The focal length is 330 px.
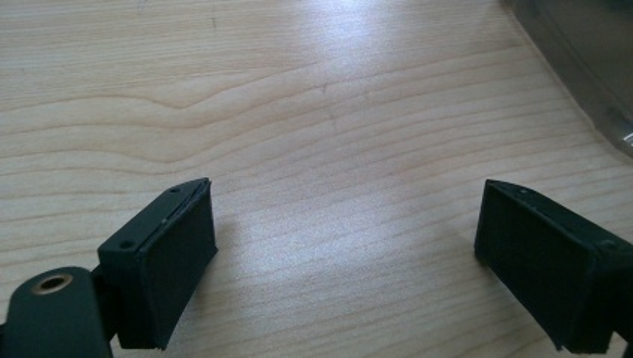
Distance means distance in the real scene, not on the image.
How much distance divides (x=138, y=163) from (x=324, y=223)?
0.230 feet

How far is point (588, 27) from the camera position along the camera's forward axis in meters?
0.147

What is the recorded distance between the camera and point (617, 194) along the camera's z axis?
110 millimetres

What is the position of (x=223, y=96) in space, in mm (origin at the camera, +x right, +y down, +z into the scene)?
(-38, -33, 130)

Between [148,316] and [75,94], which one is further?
[75,94]

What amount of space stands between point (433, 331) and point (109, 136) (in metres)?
0.129

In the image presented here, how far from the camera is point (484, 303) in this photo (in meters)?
0.094

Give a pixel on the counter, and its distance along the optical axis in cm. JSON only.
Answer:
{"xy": [299, 90], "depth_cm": 13.2}

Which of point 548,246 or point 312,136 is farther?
point 312,136

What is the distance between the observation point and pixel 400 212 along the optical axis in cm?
10.7

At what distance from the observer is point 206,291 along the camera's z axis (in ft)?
0.312

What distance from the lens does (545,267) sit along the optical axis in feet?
0.209

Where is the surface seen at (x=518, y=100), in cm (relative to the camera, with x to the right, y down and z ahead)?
(8.1, -3.2, 13.0)

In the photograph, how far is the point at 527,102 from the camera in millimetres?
129

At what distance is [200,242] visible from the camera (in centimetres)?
8.3

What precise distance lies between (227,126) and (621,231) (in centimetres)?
13.9

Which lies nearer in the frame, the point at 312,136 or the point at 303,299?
the point at 303,299

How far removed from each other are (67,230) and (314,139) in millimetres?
87
